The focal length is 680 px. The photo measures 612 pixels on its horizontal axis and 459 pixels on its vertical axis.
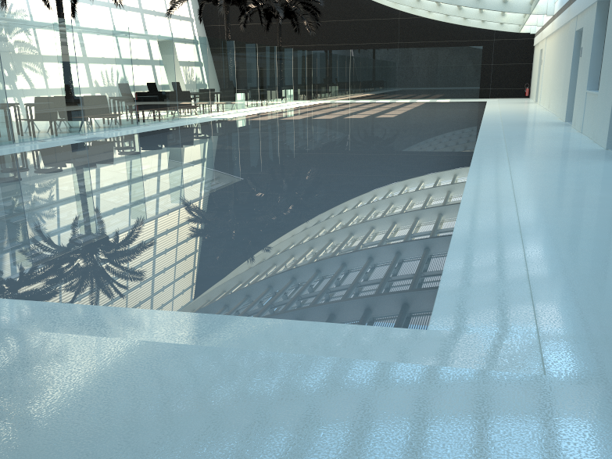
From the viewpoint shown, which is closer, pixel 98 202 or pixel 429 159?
pixel 98 202

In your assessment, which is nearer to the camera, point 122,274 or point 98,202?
point 122,274

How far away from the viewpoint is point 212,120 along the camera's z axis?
23677 millimetres

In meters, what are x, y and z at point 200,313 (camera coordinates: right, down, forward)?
(-0.62, 0.49, 3.94)

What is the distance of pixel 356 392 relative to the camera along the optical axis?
110 inches

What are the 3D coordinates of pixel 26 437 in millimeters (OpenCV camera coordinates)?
(-1038, 767, 2440)

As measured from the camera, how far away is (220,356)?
3184 millimetres

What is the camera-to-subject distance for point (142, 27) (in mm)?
34880

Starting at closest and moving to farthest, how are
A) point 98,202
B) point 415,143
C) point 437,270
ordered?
point 437,270 < point 98,202 < point 415,143

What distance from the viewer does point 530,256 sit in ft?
16.4

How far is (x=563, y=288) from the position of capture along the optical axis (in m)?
4.20

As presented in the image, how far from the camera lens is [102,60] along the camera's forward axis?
61.1ft

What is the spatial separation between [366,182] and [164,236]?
3.67 m

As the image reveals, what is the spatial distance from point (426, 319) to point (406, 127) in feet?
50.2

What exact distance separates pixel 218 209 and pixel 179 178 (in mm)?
2548

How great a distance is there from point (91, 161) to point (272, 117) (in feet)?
43.2

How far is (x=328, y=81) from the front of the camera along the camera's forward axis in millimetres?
39995

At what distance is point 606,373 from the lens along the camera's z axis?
2946mm

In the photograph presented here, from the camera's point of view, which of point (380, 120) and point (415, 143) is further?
point (380, 120)

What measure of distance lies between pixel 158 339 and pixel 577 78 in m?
17.9

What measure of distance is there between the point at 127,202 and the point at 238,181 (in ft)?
6.11

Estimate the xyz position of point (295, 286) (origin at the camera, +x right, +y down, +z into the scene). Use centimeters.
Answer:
(-7, 37, 446)

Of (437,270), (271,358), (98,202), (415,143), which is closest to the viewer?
(271,358)
